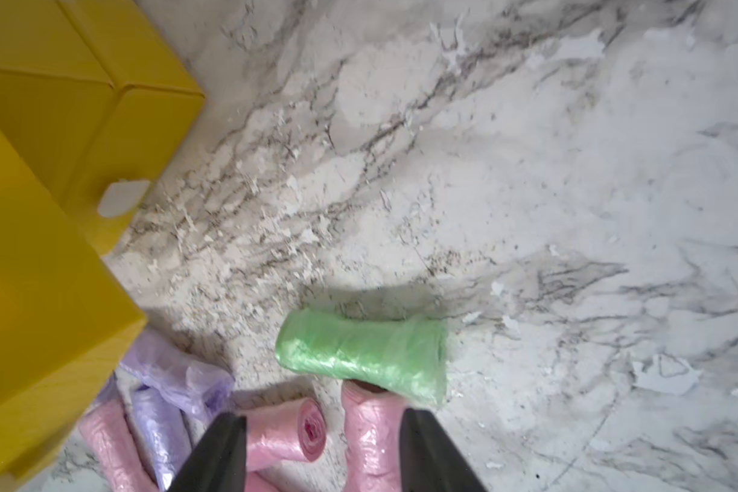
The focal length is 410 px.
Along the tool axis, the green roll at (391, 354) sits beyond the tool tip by 105 millimetres.
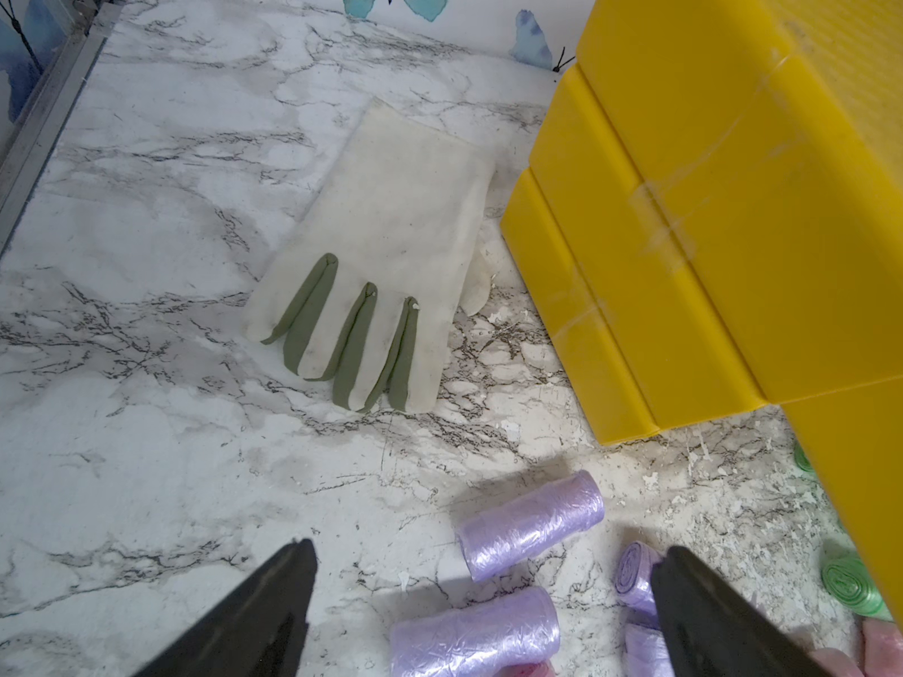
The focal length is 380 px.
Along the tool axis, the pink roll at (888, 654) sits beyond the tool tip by 90 millimetres.
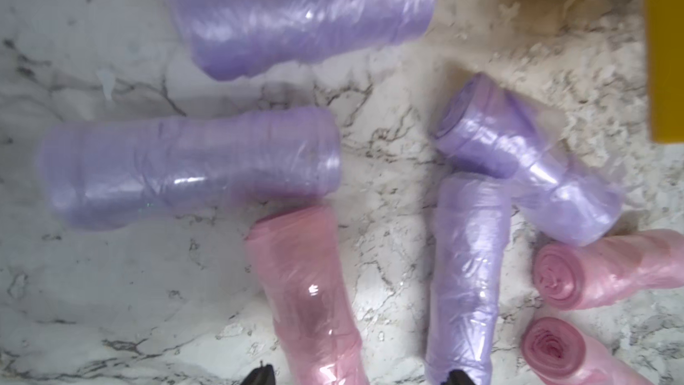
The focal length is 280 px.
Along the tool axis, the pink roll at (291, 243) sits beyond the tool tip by 38 millimetres.
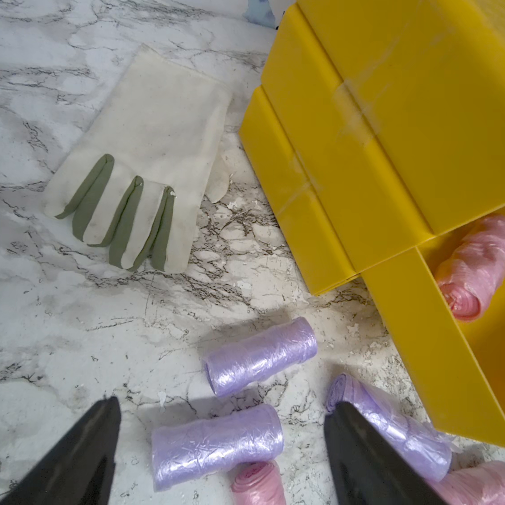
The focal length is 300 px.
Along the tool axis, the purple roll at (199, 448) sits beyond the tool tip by 71 millimetres.
